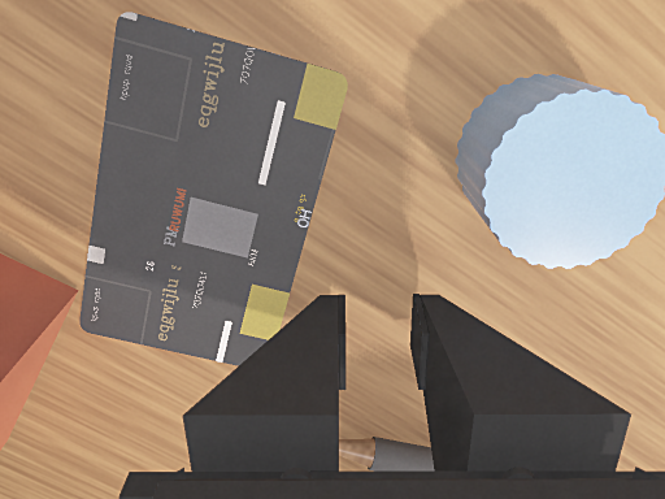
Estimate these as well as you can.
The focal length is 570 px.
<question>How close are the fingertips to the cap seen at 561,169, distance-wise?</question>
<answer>6 cm</answer>
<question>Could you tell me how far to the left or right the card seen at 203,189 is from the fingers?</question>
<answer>4 cm to the left</answer>
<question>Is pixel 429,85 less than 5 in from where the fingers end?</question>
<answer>Yes</answer>
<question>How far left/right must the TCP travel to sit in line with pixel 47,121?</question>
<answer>8 cm to the left</answer>
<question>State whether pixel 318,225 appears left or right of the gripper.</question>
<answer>Left</answer>
